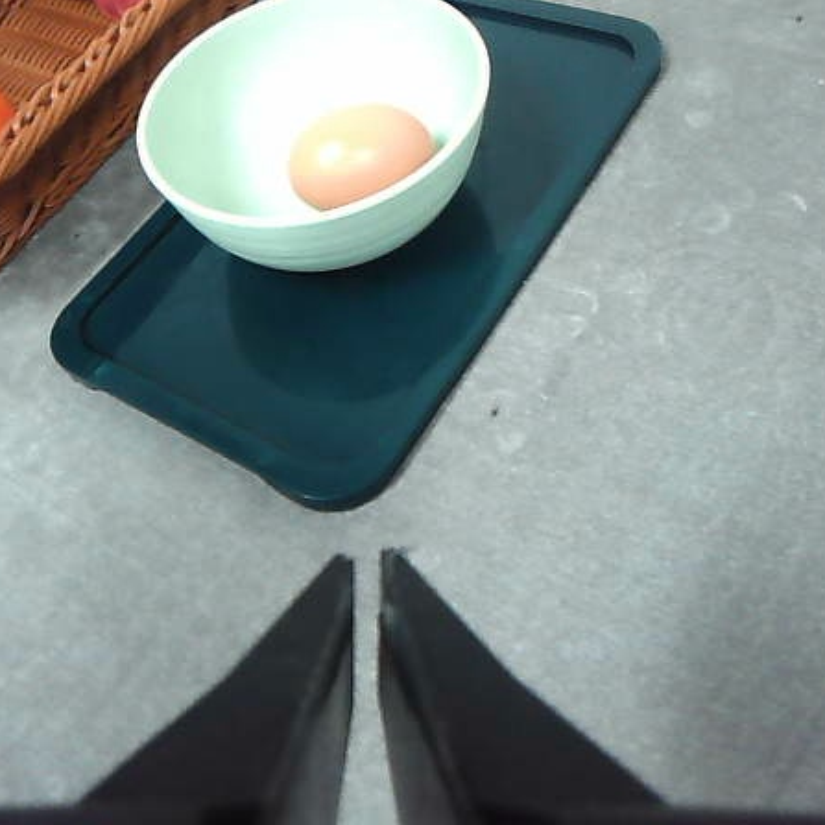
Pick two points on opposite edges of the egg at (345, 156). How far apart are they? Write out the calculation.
Real size ≈ 5.4 cm
Endpoints: (291, 183), (417, 121)
Size in the image = sqrt((417 - 291)^2 + (183 - 121)^2) = 140 px
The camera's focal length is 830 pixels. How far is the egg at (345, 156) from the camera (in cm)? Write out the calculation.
Depth = focal length * real size / size in the image = 830 * 5.4 / 140 = 32.0 cm
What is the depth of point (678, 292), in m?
0.307
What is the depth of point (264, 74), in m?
0.357
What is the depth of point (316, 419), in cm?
30.2
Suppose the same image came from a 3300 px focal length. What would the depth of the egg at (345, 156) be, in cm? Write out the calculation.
Depth = focal length * real size / size in the image = 3300 * 5.4 / 140 = 127.3 cm
